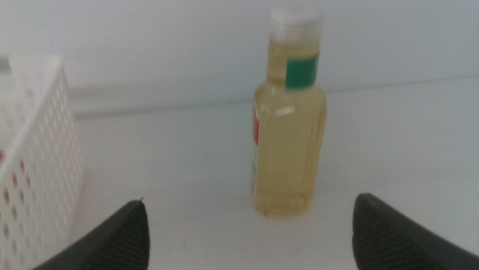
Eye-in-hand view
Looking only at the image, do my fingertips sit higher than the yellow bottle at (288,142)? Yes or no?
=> No.
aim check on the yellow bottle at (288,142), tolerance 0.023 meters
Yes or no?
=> no
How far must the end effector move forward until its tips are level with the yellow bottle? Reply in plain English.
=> The remaining forward travel before the fingers are even with the yellow bottle is 0.176 meters.
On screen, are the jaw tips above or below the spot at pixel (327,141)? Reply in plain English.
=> The jaw tips appear below the spot at pixel (327,141) in the picture.
